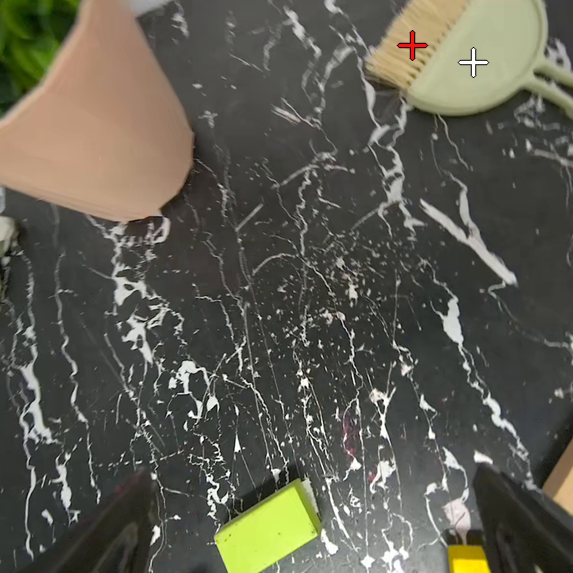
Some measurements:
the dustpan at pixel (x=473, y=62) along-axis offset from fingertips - 220 mm
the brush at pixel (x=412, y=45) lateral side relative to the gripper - Right
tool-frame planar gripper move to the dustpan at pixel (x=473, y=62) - Right: 109 mm, up: 124 mm
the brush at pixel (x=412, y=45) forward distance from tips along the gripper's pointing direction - 235 mm
